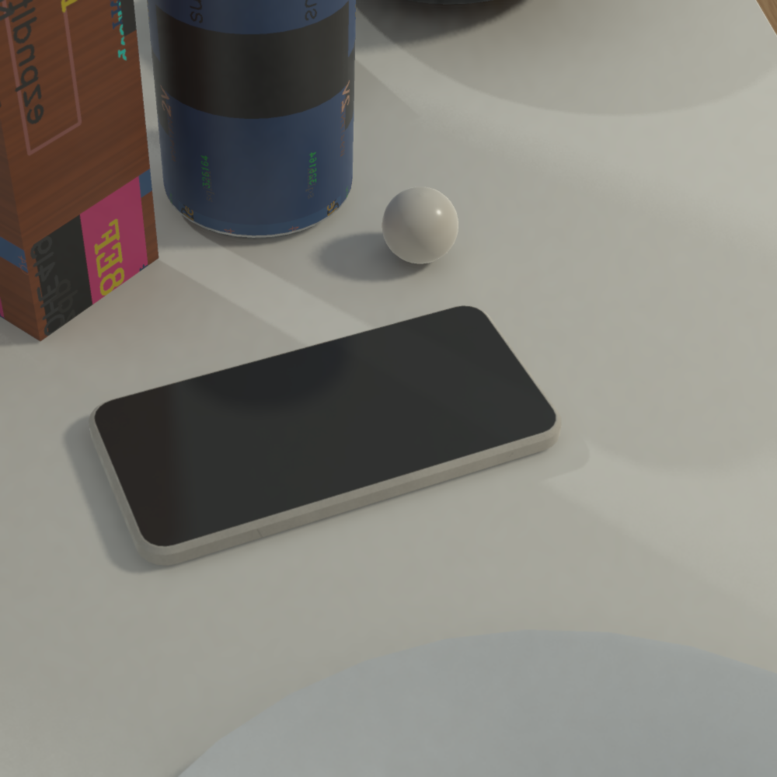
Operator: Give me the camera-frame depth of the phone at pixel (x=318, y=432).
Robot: Maybe 0.485 meters.
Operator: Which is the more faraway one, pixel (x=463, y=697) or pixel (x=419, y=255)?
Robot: Pixel (x=419, y=255), it's more distant.
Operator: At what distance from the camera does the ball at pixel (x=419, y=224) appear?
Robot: 0.540 meters or so.
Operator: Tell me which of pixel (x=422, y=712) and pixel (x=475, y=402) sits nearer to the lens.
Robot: Should be pixel (x=422, y=712).
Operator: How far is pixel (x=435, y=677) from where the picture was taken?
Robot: About 0.407 meters.
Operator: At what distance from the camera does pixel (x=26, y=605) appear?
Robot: 0.442 meters or so.
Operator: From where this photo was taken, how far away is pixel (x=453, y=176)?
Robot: 0.600 meters.
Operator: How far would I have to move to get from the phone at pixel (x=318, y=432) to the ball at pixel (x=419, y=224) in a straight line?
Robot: That's roughly 0.098 meters.
